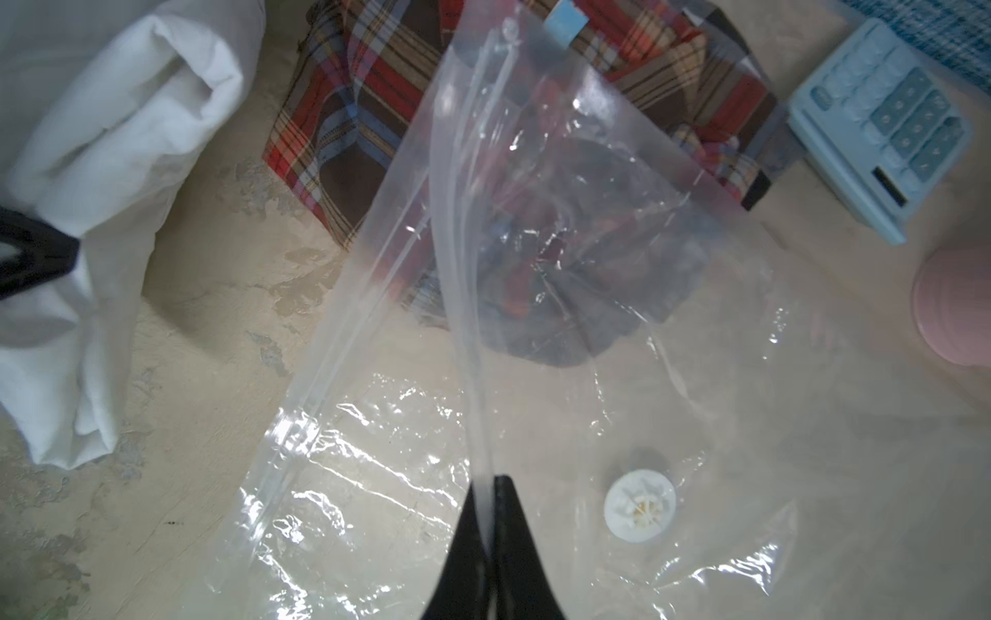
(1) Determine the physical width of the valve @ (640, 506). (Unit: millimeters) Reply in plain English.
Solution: The physical width of the valve @ (640, 506) comes out to 59mm.
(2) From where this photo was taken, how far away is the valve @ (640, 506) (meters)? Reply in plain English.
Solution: From the lens, the valve @ (640, 506) is about 0.268m away.
